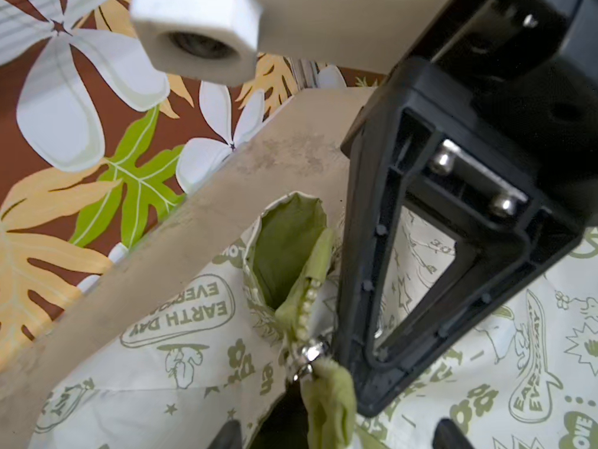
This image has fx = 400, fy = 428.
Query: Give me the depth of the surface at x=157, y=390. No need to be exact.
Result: Approximately 251 millimeters.
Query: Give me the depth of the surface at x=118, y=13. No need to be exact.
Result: Approximately 486 millimeters.
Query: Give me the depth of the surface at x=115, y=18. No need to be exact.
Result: Approximately 484 millimeters.
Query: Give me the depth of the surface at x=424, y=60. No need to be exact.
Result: Approximately 100 millimeters.
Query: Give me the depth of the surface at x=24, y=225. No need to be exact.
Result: Approximately 438 millimeters.
